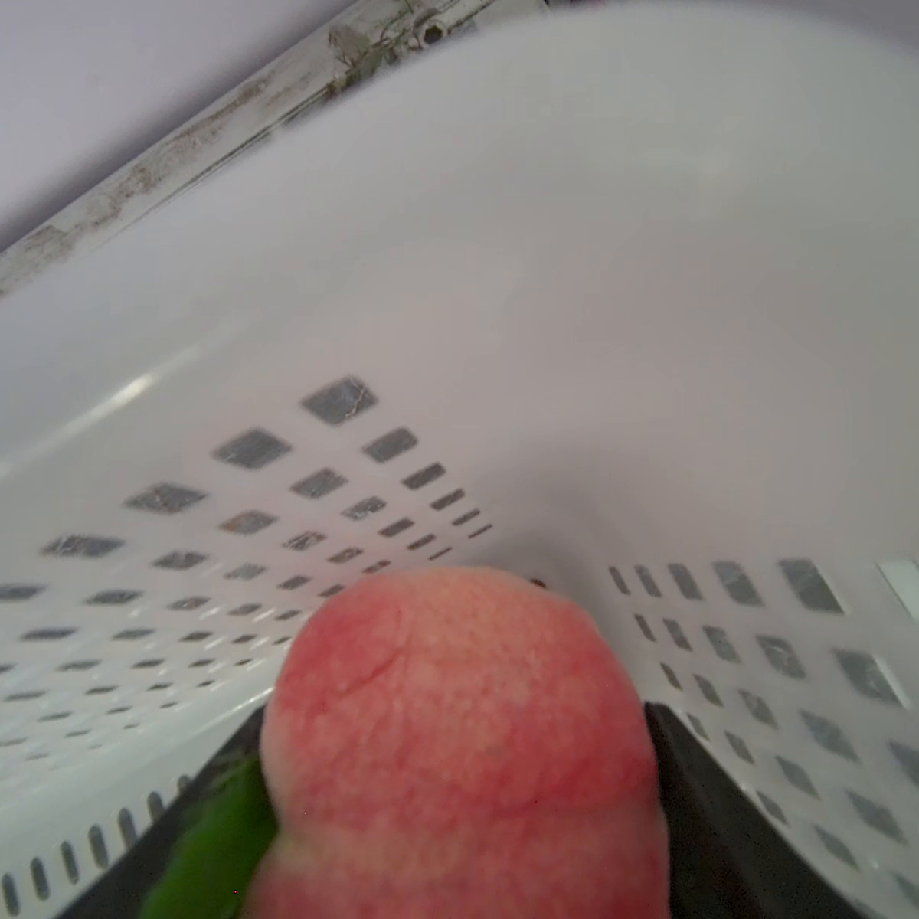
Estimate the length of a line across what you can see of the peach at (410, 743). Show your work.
Physical span ≈ 5.5 cm
Edges: (262, 743), (650, 743)
Span in pixels = 650 - 262 = 388 px
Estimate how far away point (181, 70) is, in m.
0.151
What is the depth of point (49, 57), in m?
0.135
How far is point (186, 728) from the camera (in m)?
0.134
